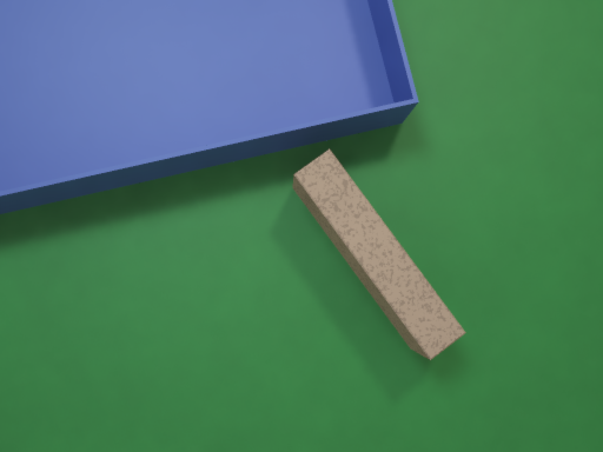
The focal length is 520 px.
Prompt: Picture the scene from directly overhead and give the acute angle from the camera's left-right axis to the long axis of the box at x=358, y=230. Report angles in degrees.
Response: 54 deg.

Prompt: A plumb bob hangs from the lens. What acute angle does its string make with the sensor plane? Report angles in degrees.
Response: 84 deg.

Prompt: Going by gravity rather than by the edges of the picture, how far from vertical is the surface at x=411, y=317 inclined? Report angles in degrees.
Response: 90 deg.

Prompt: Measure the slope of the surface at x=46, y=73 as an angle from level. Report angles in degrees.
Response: 0 deg.

